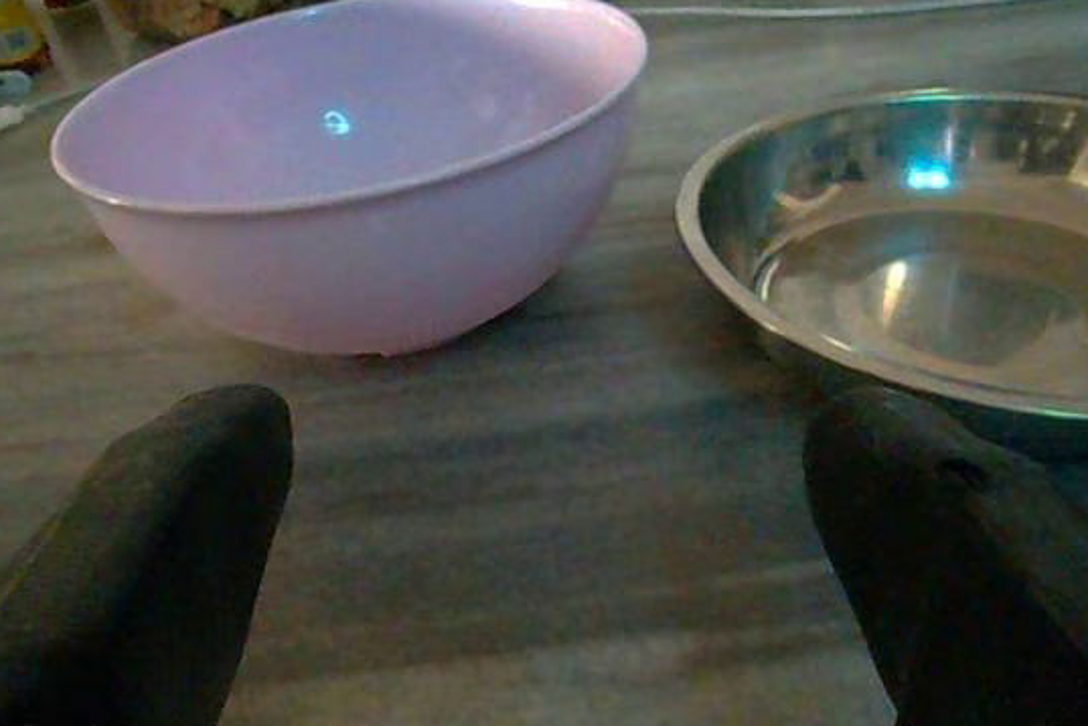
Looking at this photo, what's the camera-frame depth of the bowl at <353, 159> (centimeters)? The depth is 25.7 cm.
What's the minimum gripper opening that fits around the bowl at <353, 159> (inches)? Roughly 4.6 in.
